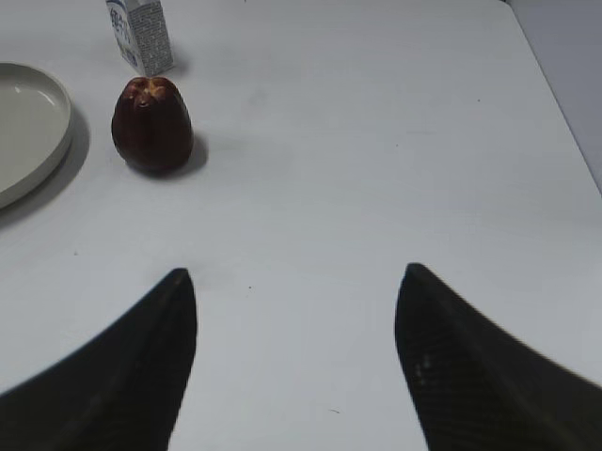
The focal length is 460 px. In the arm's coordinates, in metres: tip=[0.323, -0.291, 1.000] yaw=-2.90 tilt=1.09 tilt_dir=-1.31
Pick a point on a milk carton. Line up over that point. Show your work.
Milk carton: pixel (136, 19)
Spot straight below the gripper: (306, 447)
Offset right in the picture ~ -0.153 m
Offset up in the picture ~ 0.362 m
Picture right, in the arm's axes = (cos(yaw), sin(yaw)) = (cos(-2.90), sin(-2.90)) = (-0.971, -0.239)
Picture up, in the arm's axes = (-sin(yaw), cos(yaw)) = (0.239, -0.971)
Move = offset right * picture right + offset up * picture up = -0.153 * (-0.971, -0.239) + 0.362 * (0.239, -0.971) = (0.235, -0.315) m
Goal = tip + move = (0.323, -0.291) + (0.235, -0.315) = (0.558, -0.606) m
Length of the move = sqrt(0.235**2 + (-0.315)**2) = 0.393 m
Lined up already (within 0.02 m)? 0.393 >= 0.02, so no
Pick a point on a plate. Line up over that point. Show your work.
Plate: pixel (34, 99)
Spot straight below the gripper: (306, 447)
Offset right in the picture ~ -0.252 m
Offset up in the picture ~ 0.303 m
Picture right, in the arm's axes = (cos(yaw), sin(yaw)) = (cos(-2.90), sin(-2.90)) = (-0.971, -0.239)
Picture up, in the arm's axes = (-sin(yaw), cos(yaw)) = (0.239, -0.971)
Move = offset right * picture right + offset up * picture up = -0.252 * (-0.971, -0.239) + 0.303 * (0.239, -0.971) = (0.317, -0.234) m
Goal = tip + move = (0.323, -0.291) + (0.317, -0.234) = (0.640, -0.525) m
Length of the move = sqrt(0.317**2 + (-0.234)**2) = 0.394 m
Lined up already (within 0.02 m)? 0.394 >= 0.02, so no
